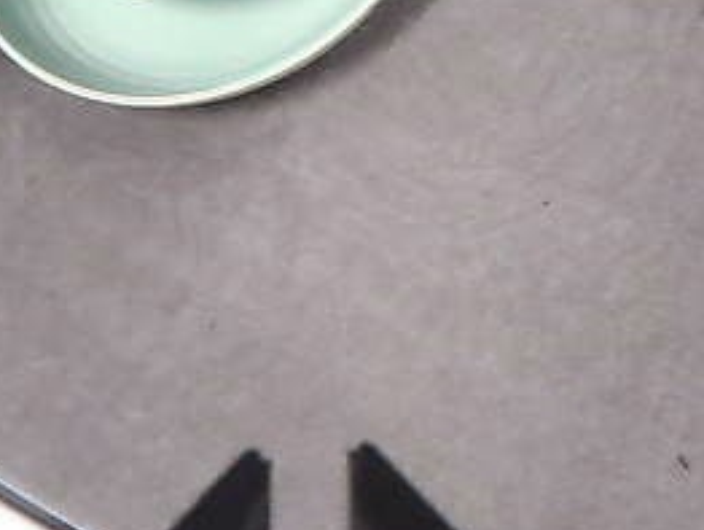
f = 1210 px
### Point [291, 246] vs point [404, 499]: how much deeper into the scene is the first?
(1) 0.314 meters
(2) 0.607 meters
1

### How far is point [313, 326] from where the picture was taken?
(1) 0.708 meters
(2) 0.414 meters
2

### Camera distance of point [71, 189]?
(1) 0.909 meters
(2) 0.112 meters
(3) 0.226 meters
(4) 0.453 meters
4

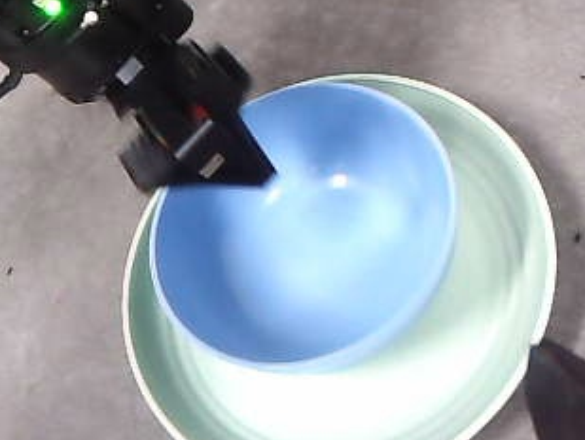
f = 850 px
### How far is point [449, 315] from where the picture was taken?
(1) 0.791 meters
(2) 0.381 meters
2

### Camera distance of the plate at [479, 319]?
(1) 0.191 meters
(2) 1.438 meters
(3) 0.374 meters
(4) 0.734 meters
3

